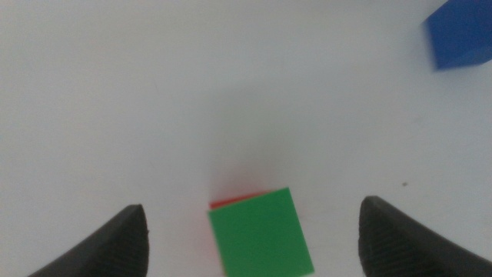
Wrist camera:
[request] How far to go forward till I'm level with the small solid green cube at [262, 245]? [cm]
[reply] 5.0
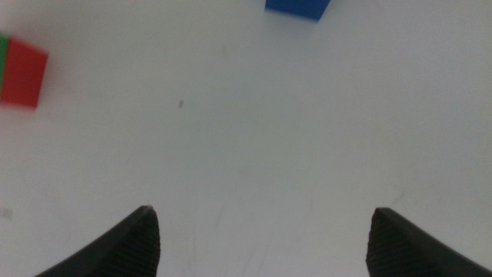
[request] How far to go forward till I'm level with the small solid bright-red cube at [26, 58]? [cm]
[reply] 19.3
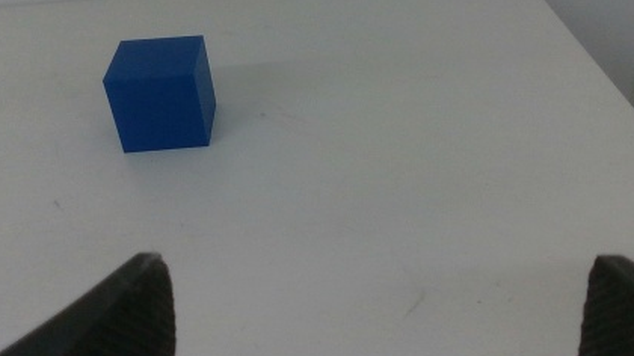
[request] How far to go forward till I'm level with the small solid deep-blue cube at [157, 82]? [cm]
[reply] 26.8
